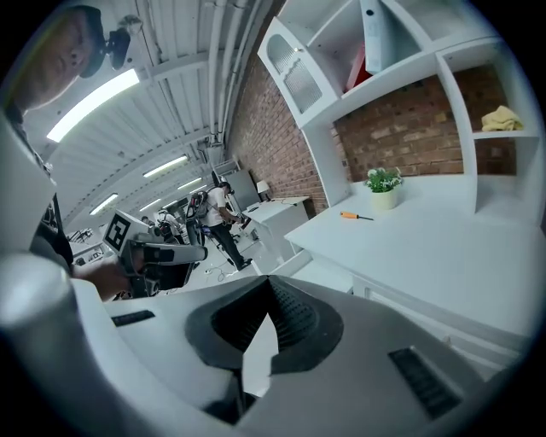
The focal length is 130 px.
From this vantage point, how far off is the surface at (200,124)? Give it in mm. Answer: Estimated at 2326 mm.
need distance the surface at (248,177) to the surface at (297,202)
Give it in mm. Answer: Just about 1661 mm.
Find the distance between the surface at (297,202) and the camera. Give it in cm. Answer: Somewhere near 130.3 cm.
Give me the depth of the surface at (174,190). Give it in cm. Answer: Close to 367.7 cm.
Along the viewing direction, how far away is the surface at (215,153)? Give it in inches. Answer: 138.7 in or so.
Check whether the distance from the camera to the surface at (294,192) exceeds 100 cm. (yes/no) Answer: yes
